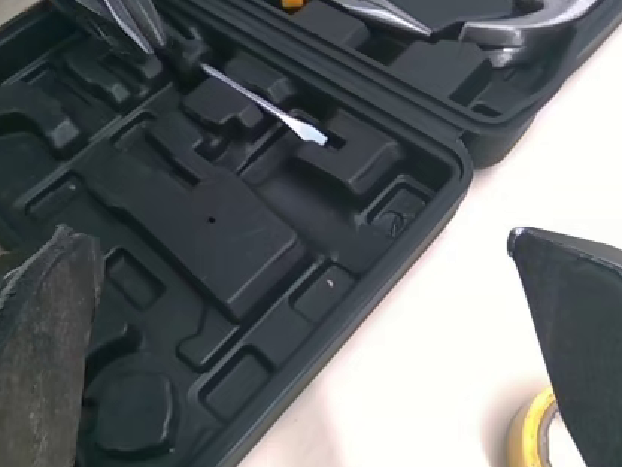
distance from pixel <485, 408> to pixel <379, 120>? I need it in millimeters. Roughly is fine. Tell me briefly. As the crow flies, pixel <485, 408> to pixel <379, 120> is 109mm.
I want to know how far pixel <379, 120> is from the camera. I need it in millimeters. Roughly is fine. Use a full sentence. Relative to the camera, pixel <379, 120> sits at a depth of 226mm.
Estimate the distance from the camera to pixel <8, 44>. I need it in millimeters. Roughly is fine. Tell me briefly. From the lens, pixel <8, 44> is about 261mm away.
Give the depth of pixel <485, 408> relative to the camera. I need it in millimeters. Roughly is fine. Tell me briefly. In this image, the depth of pixel <485, 408> is roughly 194mm.
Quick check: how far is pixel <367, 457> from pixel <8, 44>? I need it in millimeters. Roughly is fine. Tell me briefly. Pixel <367, 457> and pixel <8, 44> are 238mm apart.
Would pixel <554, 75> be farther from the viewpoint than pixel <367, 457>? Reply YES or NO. YES
